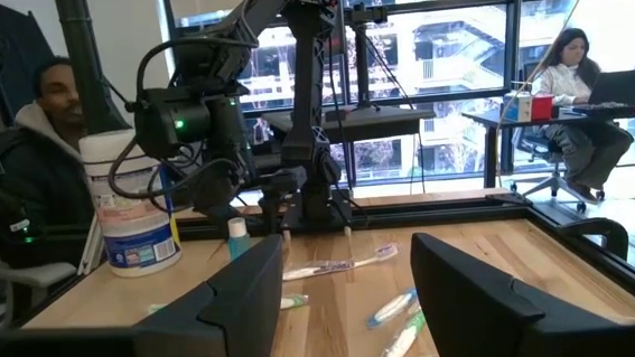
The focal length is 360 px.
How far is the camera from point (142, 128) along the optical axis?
41.5 centimetres

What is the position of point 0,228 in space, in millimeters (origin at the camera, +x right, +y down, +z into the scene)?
(-604, 96, 680)

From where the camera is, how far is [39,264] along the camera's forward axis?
2.266ft

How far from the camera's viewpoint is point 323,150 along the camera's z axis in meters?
0.616

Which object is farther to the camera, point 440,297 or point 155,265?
point 155,265

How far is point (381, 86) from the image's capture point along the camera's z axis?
10.998 ft

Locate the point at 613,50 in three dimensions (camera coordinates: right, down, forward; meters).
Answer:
(2.519, -1.088, 3.060)

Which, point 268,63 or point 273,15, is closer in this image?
point 273,15

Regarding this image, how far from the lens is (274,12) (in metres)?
0.519

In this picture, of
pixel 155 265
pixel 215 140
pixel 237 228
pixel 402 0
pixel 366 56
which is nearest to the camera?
pixel 215 140

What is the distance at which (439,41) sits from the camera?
10.687 ft

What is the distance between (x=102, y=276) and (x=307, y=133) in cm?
38.7

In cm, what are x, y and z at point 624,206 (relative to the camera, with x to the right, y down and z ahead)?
(221.3, 20.3, 257.3)

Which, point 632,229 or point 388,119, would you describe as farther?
point 632,229

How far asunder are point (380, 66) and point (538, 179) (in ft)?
5.422

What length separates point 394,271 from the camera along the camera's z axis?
1.606ft

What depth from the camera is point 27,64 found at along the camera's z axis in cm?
226.0

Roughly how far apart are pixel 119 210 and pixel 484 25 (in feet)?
11.432

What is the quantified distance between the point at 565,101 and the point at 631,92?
0.343m

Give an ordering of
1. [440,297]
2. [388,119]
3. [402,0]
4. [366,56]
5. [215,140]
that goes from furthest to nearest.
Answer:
1. [402,0]
2. [366,56]
3. [388,119]
4. [215,140]
5. [440,297]

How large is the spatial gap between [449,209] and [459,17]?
10.195 feet

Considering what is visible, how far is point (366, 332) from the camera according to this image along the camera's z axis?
0.375m

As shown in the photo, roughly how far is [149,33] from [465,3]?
2679 mm
